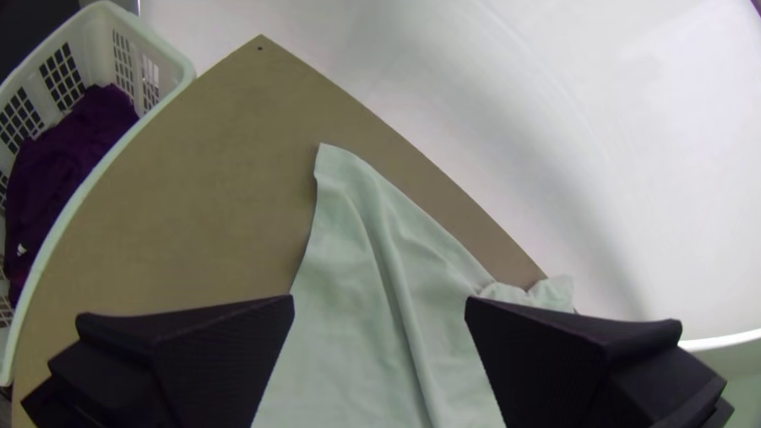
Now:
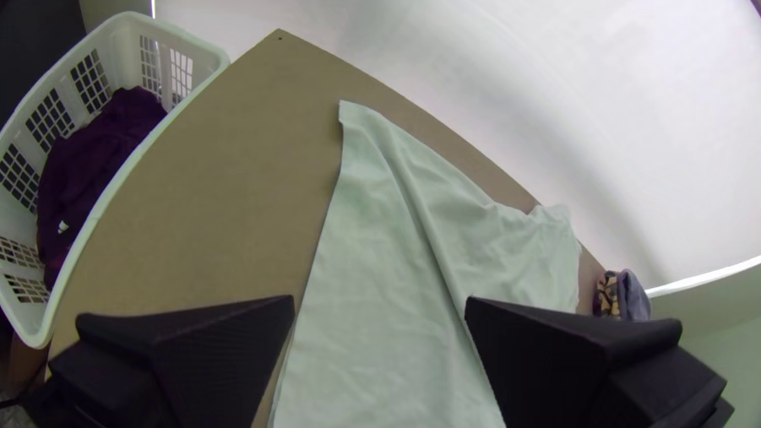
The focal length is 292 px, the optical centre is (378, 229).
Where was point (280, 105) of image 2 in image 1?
[243, 147]
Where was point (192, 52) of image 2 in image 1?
[158, 58]
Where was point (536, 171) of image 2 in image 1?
[544, 235]
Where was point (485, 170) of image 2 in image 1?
[487, 238]
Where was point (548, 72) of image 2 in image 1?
[585, 134]
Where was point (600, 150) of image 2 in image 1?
[620, 225]
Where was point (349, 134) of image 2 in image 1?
[324, 195]
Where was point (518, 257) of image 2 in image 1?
hidden
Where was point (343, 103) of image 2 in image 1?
[323, 147]
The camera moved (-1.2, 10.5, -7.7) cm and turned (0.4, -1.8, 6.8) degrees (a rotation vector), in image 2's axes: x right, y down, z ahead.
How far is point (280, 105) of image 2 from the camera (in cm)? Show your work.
Match in image 1: (243, 147)
Lens distortion: too large to triangulate
Depth by eye: about 37.8 cm
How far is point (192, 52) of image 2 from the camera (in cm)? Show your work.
Match in image 1: (158, 58)
Lens distortion: too large to triangulate
Depth by eye: about 36.7 cm
